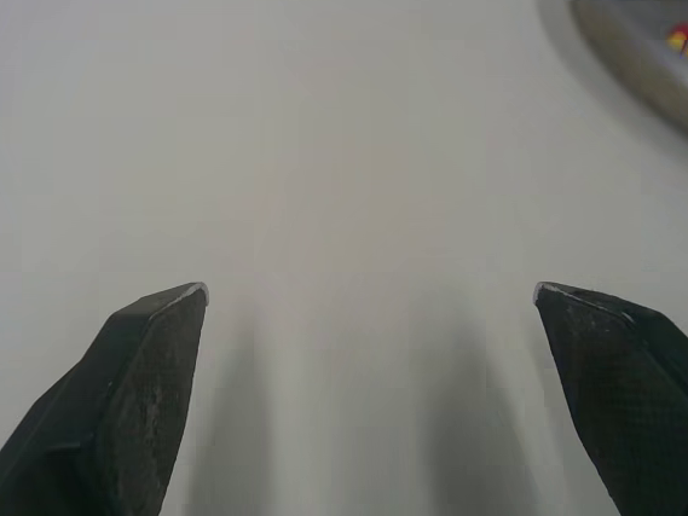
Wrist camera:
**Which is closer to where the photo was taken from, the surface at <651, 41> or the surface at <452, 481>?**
The surface at <452, 481>.

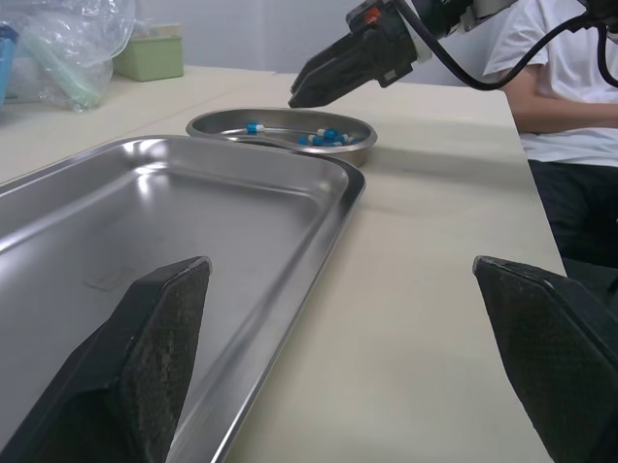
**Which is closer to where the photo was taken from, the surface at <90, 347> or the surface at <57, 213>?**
The surface at <90, 347>.

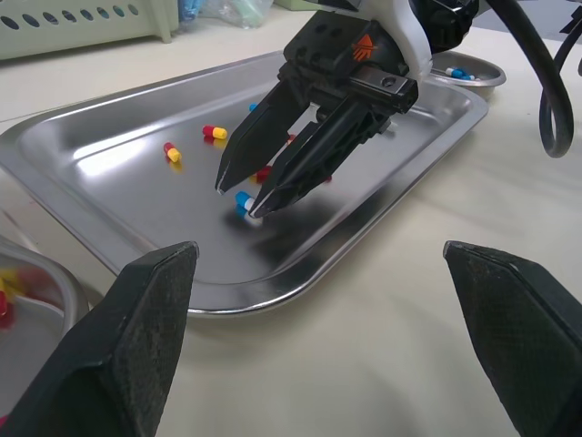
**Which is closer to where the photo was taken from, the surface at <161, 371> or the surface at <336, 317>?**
The surface at <161, 371>.

